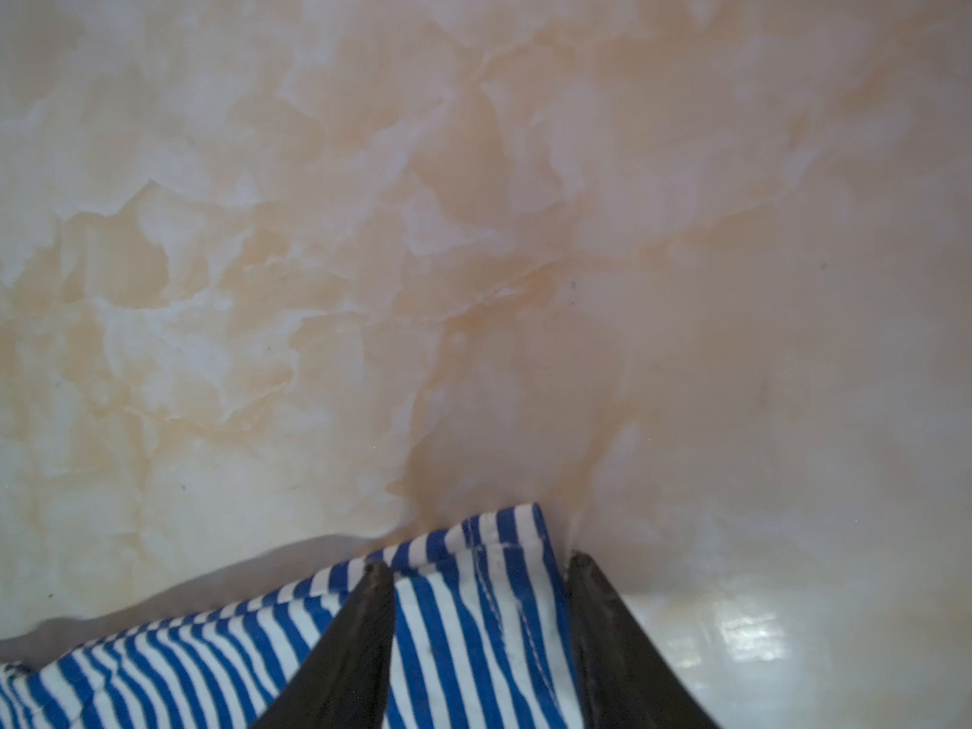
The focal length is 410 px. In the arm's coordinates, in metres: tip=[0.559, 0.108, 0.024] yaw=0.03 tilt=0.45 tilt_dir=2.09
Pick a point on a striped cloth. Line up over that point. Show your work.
Striped cloth: at (480, 664)
Going straight down, the gripper lands at: (479, 568)
Error right in the image ≈ -0.001 m
Error up in the image ≈ -0.024 m
Image right, in the arm's axes = (cos(yaw), sin(yaw)) = (cos(0.03), sin(0.03)) = (1.000, 0.030)
Image up, in the arm's axes = (-sin(yaw), cos(yaw)) = (-0.030, 1.000)
Move = error right × image right + error up × image up = -0.001 × (1.000, 0.030) + (-0.024) × (-0.030, 1.000) = (0.000, -0.024) m
New position = tip + move = (0.559, 0.108) + (0.000, -0.024) = (0.559, 0.084) m
Distance to move = √(0.000² + (-0.024)²) = 0.024 m
Lined up to begin with (within 0.02 m)? 0.024 ≥ 0.02, so no
